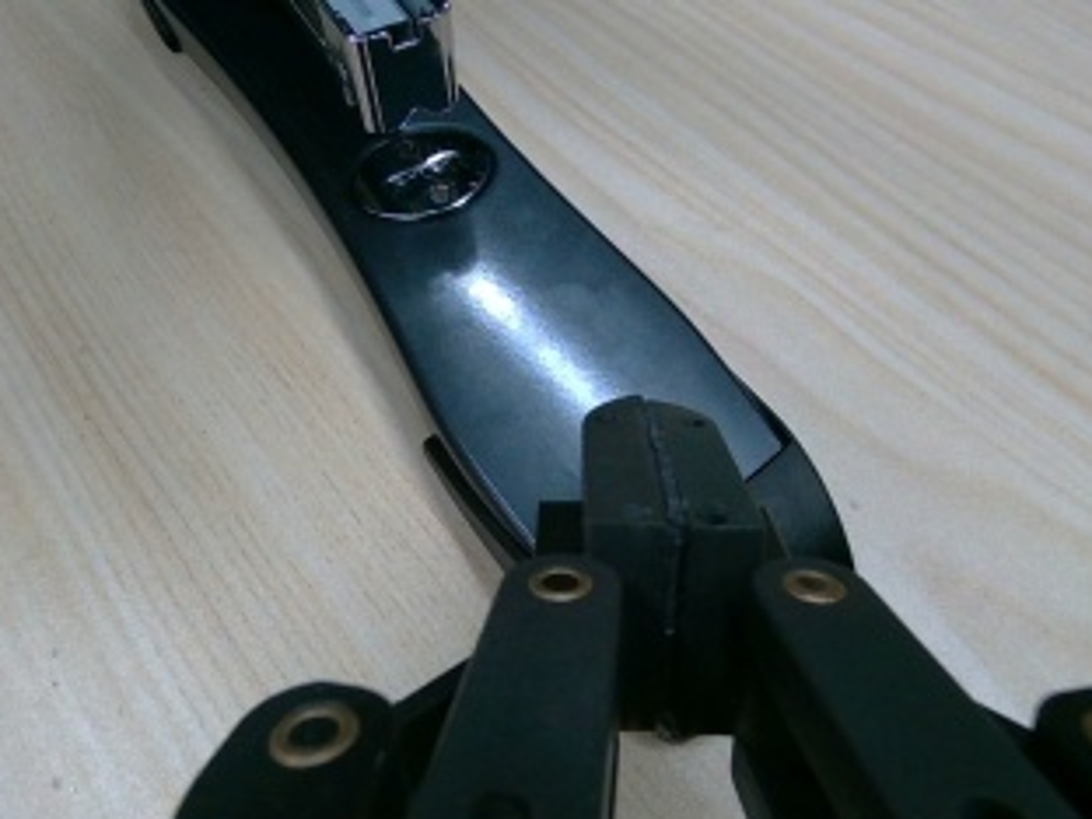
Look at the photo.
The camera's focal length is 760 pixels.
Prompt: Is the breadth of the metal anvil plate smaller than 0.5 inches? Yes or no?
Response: No.

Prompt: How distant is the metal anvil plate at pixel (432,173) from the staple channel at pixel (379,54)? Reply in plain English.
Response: The metal anvil plate lies at a distance from the staple channel of about 1.1 inches.

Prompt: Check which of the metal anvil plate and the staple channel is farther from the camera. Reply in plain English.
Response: Comparing how far the metal anvil plate and the staple channel are from the camera, the farther is the metal anvil plate.

